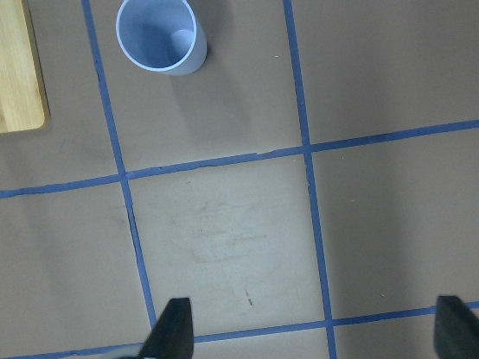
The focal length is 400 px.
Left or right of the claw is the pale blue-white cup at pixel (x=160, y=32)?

left

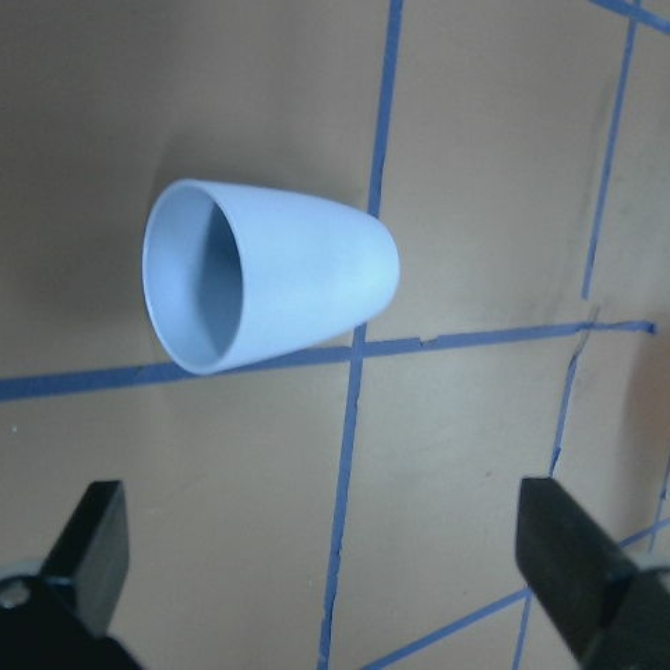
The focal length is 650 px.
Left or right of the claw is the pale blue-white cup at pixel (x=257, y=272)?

left

